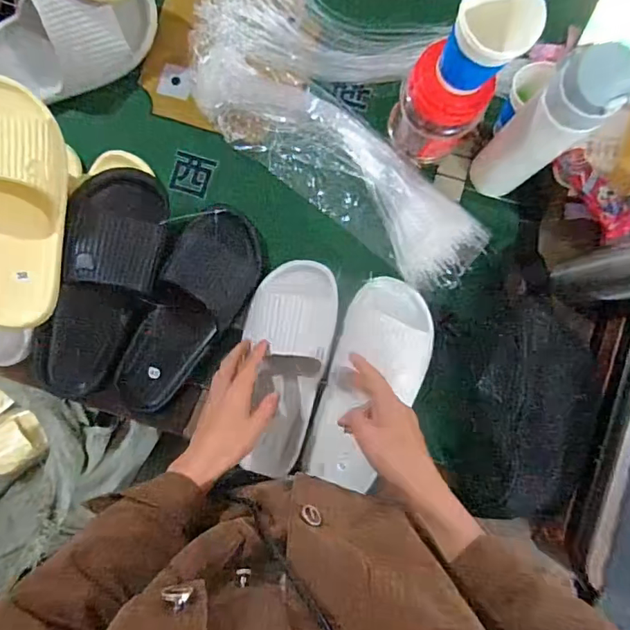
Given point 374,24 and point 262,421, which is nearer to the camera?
point 262,421

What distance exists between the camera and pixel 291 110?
0.635 metres

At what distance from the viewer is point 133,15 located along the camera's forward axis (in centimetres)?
61.4

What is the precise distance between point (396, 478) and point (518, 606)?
12.2 cm

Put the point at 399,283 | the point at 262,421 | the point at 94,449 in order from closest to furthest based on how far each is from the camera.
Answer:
the point at 262,421
the point at 399,283
the point at 94,449

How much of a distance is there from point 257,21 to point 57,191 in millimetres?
368

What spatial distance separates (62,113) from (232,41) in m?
0.242

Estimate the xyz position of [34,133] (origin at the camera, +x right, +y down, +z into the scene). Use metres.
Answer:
(-0.289, -0.185, 0.478)

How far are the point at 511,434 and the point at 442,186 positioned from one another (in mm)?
332

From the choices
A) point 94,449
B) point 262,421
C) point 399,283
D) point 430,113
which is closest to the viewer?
point 262,421

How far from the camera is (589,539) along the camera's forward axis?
552mm

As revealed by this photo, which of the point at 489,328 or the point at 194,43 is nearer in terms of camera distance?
the point at 194,43

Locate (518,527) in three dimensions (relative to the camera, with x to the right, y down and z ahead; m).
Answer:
(0.235, 0.249, 0.580)

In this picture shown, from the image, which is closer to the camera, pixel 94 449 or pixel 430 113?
pixel 430 113

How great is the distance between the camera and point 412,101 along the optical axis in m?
0.561

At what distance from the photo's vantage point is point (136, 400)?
23.59 inches

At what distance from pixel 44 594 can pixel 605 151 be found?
72.5 cm

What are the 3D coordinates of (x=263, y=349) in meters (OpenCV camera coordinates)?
(-0.061, 0.041, 0.552)

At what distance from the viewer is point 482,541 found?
0.387 meters

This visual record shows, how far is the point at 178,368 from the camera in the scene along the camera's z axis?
0.597 metres

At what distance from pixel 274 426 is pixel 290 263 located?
208mm

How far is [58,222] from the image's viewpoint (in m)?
0.490

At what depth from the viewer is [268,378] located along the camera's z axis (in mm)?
602
